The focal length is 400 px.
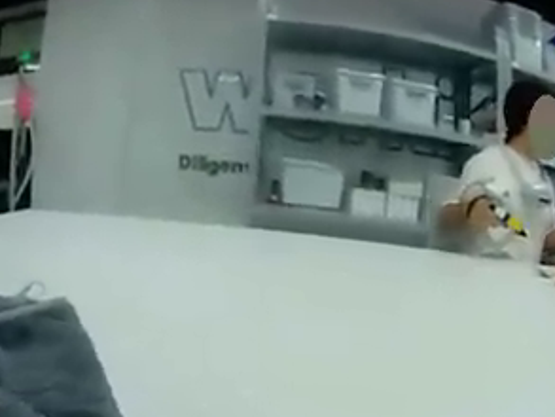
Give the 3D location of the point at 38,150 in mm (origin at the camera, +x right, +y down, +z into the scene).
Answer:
(-1730, -472, 2556)

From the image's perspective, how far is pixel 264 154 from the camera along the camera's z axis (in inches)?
109.34

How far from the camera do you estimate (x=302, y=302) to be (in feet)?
1.770

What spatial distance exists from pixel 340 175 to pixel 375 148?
53.7 cm

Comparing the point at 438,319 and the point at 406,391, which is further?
the point at 438,319

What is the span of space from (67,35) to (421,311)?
9.824ft

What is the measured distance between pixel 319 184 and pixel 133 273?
1.940 meters

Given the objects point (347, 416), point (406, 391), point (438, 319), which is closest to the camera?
point (347, 416)

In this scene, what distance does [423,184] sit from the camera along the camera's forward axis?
2467mm

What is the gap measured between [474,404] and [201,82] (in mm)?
2748

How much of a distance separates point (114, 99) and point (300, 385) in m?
2.751

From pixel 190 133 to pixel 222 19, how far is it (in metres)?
0.899

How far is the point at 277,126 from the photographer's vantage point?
2753mm

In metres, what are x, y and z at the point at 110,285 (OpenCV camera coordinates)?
(-0.226, 0.104, 0.504)

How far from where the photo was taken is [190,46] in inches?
106.32

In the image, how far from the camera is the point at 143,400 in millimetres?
256

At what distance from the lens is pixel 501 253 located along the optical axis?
1.242 meters

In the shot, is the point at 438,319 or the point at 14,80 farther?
the point at 14,80

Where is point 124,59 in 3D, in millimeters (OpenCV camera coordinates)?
(-1051, -1107, 2602)

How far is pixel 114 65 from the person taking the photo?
2.595 meters

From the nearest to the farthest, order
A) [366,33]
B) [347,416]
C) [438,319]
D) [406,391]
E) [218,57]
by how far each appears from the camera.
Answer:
1. [347,416]
2. [406,391]
3. [438,319]
4. [366,33]
5. [218,57]

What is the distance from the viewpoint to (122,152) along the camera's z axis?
8.957ft

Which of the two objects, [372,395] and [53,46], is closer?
[372,395]
